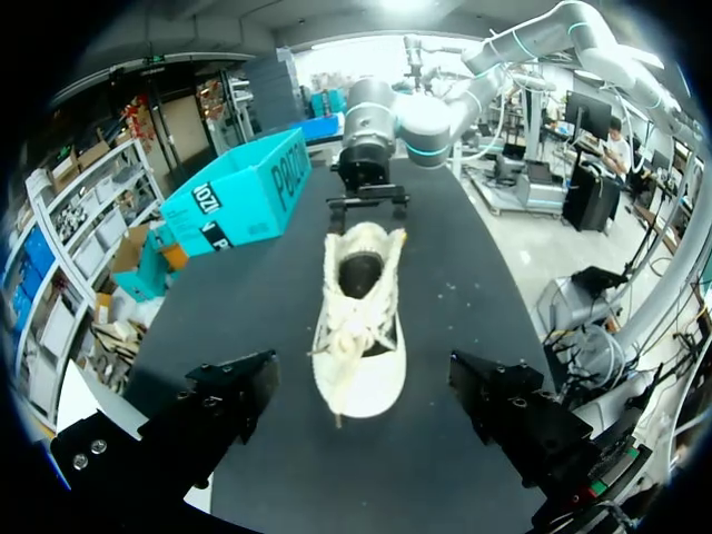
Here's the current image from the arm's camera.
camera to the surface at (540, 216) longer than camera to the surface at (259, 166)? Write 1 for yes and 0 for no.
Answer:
1
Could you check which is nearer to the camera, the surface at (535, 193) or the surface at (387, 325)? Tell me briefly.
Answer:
The surface at (387, 325) is closest.
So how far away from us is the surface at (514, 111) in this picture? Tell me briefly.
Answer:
2.28 meters.
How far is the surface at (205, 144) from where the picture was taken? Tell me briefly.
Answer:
2.64 meters from the camera.
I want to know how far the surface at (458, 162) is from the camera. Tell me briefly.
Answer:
The camera is 1.24 meters from the surface at (458, 162).
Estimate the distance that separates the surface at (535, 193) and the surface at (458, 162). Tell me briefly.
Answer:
That's roughly 0.81 meters.
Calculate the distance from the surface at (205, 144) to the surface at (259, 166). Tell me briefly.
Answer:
roughly 3.70 meters
